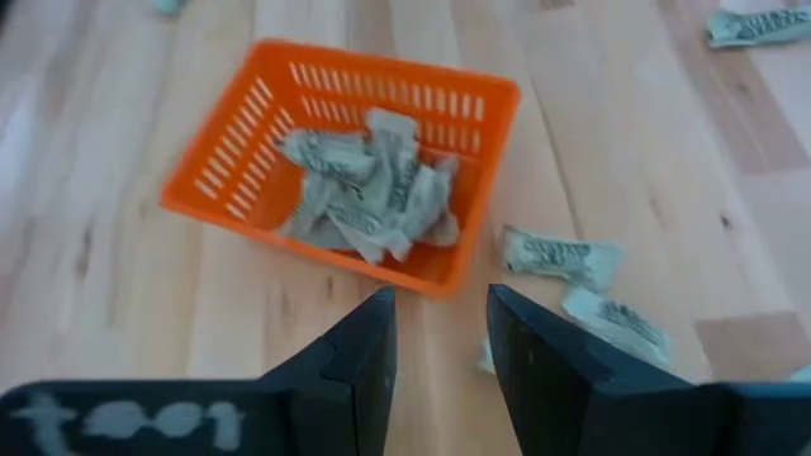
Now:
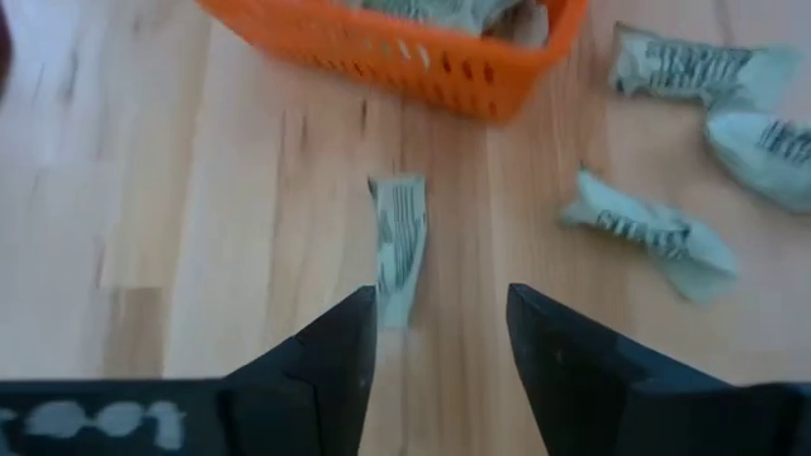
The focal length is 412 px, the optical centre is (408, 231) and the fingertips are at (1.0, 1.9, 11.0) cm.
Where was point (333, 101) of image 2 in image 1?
[305, 275]
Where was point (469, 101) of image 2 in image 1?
[407, 287]
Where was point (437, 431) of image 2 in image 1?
out of view
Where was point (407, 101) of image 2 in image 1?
[362, 278]
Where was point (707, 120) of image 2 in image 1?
[567, 294]
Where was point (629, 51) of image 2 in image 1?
[513, 244]
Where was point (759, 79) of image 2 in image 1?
[598, 265]
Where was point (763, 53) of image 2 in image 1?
[598, 248]
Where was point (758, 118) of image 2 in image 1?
[595, 297]
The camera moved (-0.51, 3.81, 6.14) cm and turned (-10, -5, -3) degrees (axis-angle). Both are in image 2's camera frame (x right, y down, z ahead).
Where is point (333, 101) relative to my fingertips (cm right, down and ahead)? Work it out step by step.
Same point in image 1: (305, 275)
Lens distortion: small
Corrected for the turn = (305, 275) rotated by (10, 5, 3) degrees = (342, 198)
Disparity in y = 198 − 101 = 97 px
Pixels from centre = 198 − 231 = -33 px
Depth = (focal length × move down − pixels from centre × move ahead) ÷ disparity = (412 × 3.81 − (-33) × 6.14) ÷ 97 = (1569.72 − (-202.62)) ÷ 97 = 1772.34 ÷ 97 = 18.3 cm
Right of the camera = (x − centre x) × depth ÷ focal length = (333 − 408) × 18.3 ÷ 412 = -3.3 cm
Down from the camera = (y − centre y) × depth ÷ focal length = (101 − 231) × 18.3 ÷ 412 = -5.8 cm
Offset = (right, down, depth) − fingertips = (-3.3, -5.8, 18.3) − (1.0, 1.9, 11.0) = (-4.3, -7.7, 7.3) cm
Between the fingers? no
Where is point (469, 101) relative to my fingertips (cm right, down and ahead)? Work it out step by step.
Same point in image 1: (407, 287)
Lens distortion: small
Corrected for the turn = (407, 287) rotated by (10, 5, 3) degrees = (442, 216)
Disparity in y = 216 − 101 = 115 px
Pixels from centre = 216 − 231 = -15 px
Depth = (focal length × move down − pixels from centre × move ahead) ÷ disparity = (412 × 3.81 − (-15) × 6.14) ÷ 115 = (1569.72 − (-92.1)) ÷ 115 = 1661.82 ÷ 115 = 14.5 cm
Right of the camera = (x − centre x) × depth ÷ focal length = (469 − 408) × 14.5 ÷ 412 = 2.1 cm
Down from the camera = (y − centre y) × depth ÷ focal length = (101 − 231) × 14.5 ÷ 412 = -4.6 cm
Offset = (right, down, depth) − fingertips = (2.1, -4.6, 14.5) − (1.0, 1.9, 11.0) = (1.1, -6.5, 3.5) cm
Between the fingers? no
